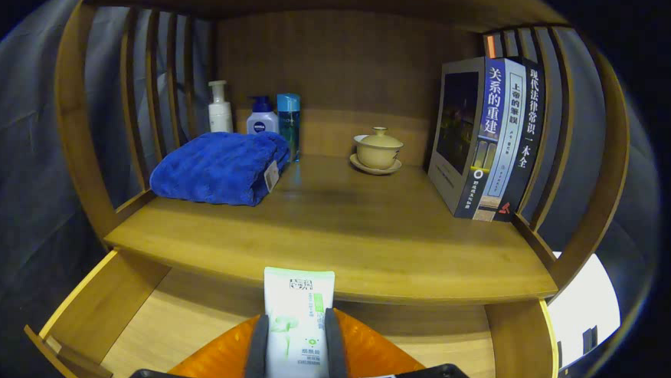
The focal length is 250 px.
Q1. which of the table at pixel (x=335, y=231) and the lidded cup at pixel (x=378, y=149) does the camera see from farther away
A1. lidded cup

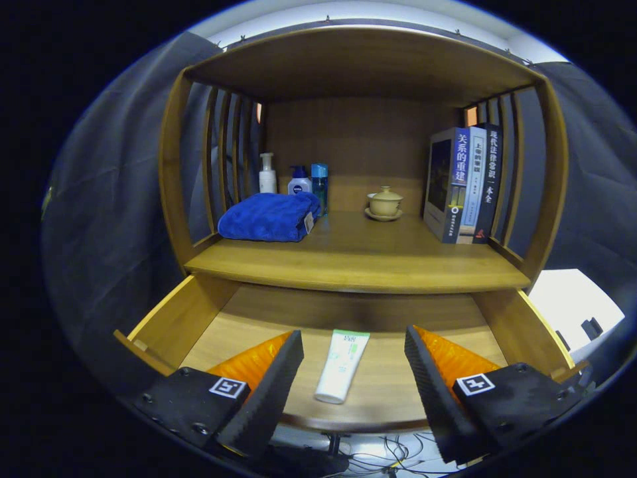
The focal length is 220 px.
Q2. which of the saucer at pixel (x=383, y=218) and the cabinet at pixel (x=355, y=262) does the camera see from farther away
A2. saucer

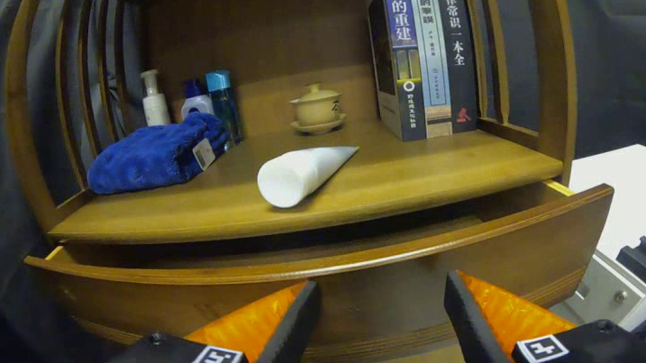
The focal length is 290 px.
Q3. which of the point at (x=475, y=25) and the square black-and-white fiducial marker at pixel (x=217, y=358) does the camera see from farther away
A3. point at (x=475, y=25)

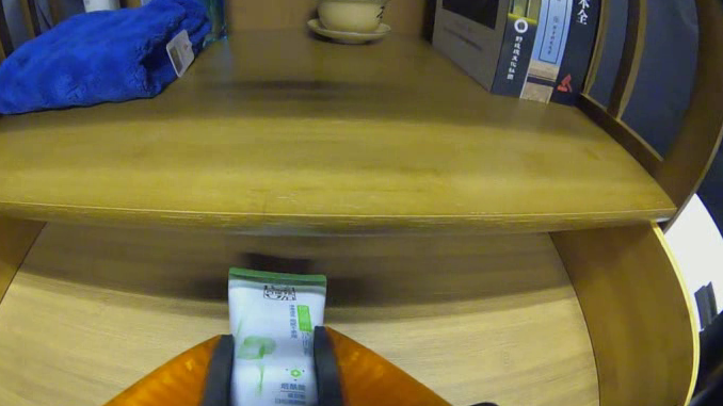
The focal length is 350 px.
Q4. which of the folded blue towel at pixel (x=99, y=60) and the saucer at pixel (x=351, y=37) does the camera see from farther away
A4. saucer

